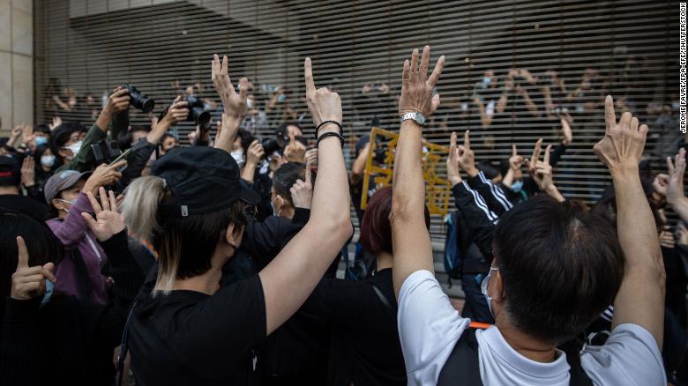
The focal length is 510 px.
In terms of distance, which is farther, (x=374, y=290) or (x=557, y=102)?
(x=557, y=102)

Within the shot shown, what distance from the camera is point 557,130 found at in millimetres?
5918

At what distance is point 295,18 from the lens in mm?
7695

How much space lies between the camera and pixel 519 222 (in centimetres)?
119

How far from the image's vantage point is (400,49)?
6840mm

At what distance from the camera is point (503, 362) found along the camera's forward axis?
113cm

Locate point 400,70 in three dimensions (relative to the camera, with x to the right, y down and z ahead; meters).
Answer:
(0.76, -1.66, 6.88)

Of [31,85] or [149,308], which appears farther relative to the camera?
[31,85]

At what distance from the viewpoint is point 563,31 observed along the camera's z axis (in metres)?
5.88

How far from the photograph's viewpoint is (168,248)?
4.75 feet

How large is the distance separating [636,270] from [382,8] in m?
6.06

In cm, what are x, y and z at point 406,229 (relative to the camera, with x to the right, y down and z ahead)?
(17, 10, 142)

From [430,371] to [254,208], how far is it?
29.3 inches

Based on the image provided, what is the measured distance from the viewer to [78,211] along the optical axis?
8.82 ft

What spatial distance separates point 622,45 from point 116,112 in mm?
5311

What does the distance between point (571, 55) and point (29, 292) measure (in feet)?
19.2

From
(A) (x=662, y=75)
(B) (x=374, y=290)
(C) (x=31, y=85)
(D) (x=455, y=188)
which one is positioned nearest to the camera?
(B) (x=374, y=290)

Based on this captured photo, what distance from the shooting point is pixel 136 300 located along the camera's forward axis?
160 cm

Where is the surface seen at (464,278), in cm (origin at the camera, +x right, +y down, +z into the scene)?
(98, 69, 412)

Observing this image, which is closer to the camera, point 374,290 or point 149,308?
point 149,308

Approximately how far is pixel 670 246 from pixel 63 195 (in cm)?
377

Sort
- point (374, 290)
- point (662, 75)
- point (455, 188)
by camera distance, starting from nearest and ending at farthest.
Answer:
point (374, 290)
point (455, 188)
point (662, 75)

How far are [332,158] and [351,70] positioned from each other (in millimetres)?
5993
